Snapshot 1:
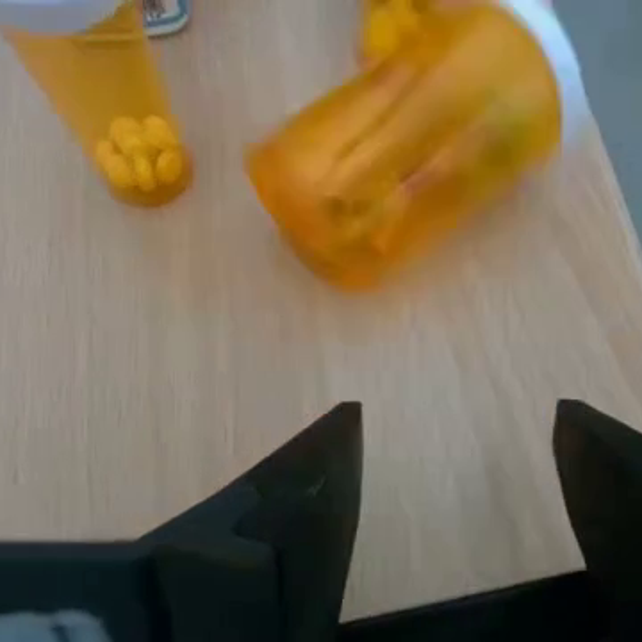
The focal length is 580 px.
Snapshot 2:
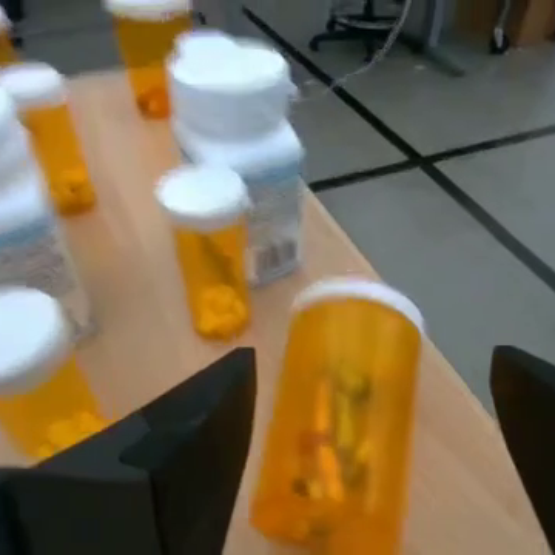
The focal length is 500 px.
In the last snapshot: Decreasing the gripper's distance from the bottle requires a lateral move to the left.
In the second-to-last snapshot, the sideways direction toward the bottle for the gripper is left.
